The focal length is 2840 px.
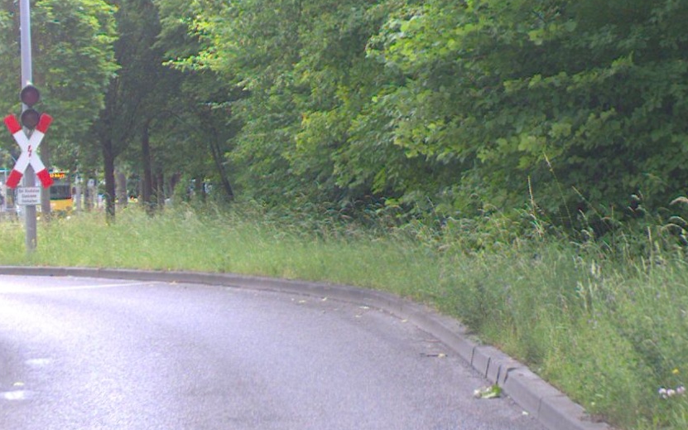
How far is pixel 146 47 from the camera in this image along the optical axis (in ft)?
208

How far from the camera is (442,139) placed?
26603 millimetres

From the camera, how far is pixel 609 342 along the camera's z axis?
17.6 meters

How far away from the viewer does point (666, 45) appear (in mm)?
24564

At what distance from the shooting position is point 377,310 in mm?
26755

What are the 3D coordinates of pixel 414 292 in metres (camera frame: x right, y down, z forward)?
(0.68, 0.73, 27.19)

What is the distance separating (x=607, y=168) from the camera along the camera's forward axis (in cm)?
2559

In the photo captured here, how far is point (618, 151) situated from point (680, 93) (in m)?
2.01

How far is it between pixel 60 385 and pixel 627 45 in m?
7.08

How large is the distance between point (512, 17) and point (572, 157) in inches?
52.9

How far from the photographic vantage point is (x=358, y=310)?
2689cm

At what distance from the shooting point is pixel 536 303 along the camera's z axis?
1846 centimetres

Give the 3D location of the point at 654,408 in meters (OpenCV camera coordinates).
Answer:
(1.55, 0.96, 14.21)

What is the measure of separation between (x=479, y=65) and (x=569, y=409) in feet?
36.1

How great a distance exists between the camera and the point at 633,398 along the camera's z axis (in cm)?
1475

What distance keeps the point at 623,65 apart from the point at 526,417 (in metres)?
8.84

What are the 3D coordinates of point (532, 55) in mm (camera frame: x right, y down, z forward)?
(1679, -1412, 25220)

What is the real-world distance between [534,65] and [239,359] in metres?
5.55
